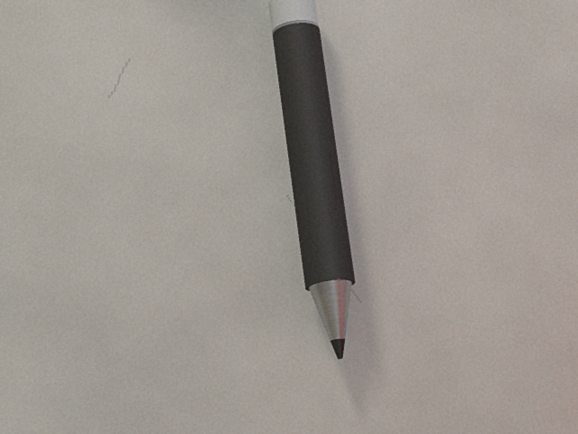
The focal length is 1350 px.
Query: Estimate the distance from the camera to the marker at 313,163. [centimeters] Tell me briefly.
Result: The camera is 41.1 centimeters from the marker at 313,163.
Query: From this vantage point, how far off is point 377,290 in centimeters? Tell me briefly.
Result: The depth is 41.7 centimeters.
Query: Find the depth of point 541,359. [centimeters] Tell me briefly.
Result: It's 41.5 centimeters away.
Query: Tell me the distance from the viewpoint to point 470,4. [centimeters] Tell me briefly.
Result: Looks like 44.8 centimeters.
Query: What distance separates point 325,280 from the camera in centimeters? Tell me briefly.
Result: Depth: 40.1 centimeters.
